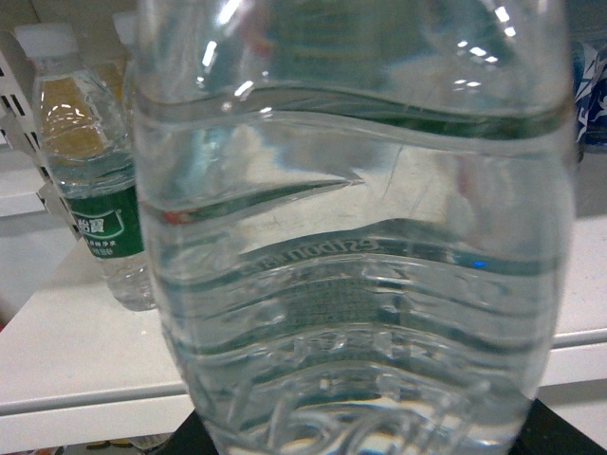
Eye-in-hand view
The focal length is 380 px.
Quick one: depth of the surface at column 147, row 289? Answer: 0.328 metres
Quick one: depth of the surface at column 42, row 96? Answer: 0.247 metres
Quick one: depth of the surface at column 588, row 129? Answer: 0.479 metres
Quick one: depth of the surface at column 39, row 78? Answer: 0.242 metres
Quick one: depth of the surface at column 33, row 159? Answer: 0.523 metres
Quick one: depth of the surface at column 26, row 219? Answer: 0.566 metres
